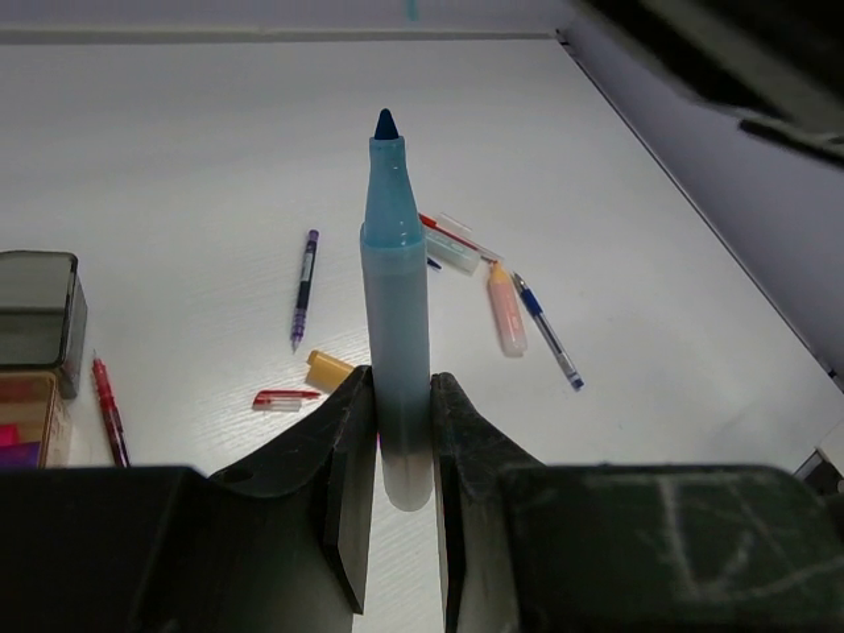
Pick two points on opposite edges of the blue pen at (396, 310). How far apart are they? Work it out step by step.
Real size ≈ 1.3 cm
Opposite edges: (367, 313), (426, 308)
Apparent size = √((426 − 367)² + (313 − 308)²) = 59 px
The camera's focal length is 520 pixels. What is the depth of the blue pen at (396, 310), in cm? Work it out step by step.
Distance from the camera = focal length × real size / apparent size = 520 × 1.3 / 59 = 11.5 cm
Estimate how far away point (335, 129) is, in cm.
55.3
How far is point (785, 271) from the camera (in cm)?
72.9
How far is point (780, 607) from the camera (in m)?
0.030
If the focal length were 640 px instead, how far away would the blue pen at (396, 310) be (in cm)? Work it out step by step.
Distance from the camera = focal length × real size / apparent size = 640 × 1.3 / 59 = 14.1 cm
